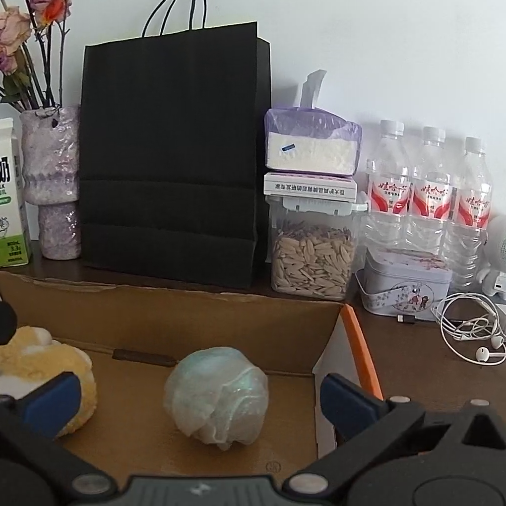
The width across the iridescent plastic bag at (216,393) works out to 6 cm.
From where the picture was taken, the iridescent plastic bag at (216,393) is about 21 cm away.
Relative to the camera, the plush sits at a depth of 21 cm.
